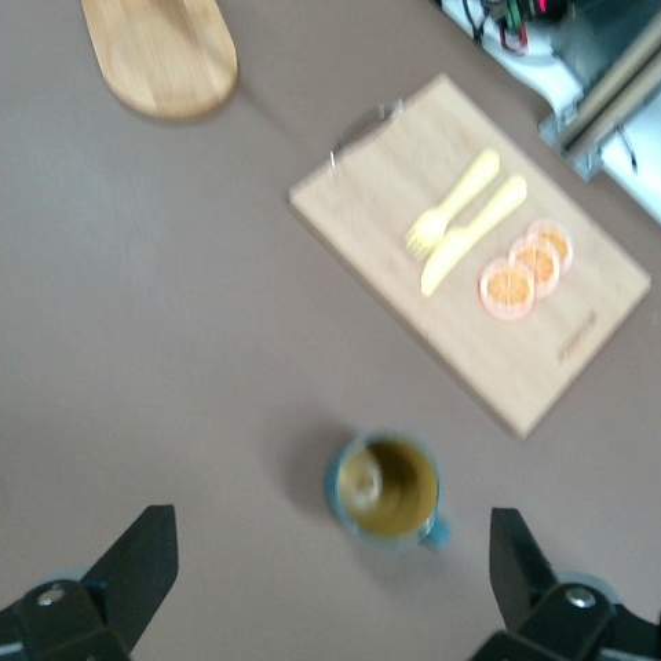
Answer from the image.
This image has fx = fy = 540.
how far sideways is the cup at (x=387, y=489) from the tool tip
1.1 inches right, roughly.
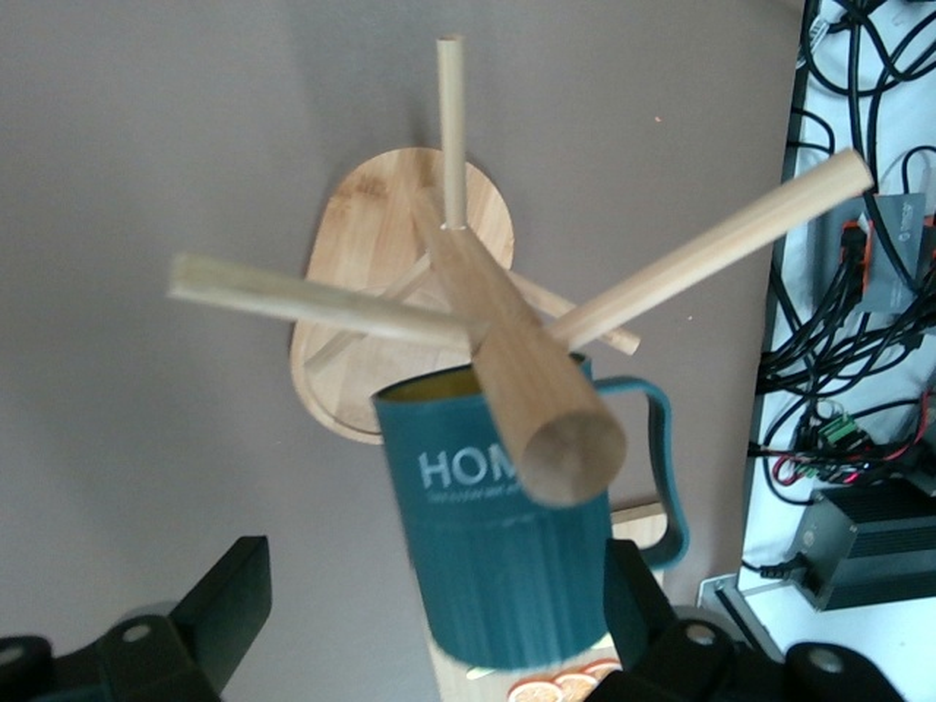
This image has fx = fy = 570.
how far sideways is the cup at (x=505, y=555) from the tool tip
0.8 inches right, roughly.
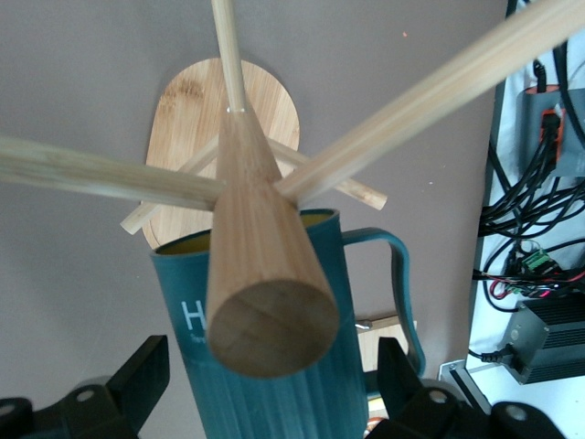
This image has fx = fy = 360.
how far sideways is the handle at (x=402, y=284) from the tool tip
2.5 inches right, roughly.
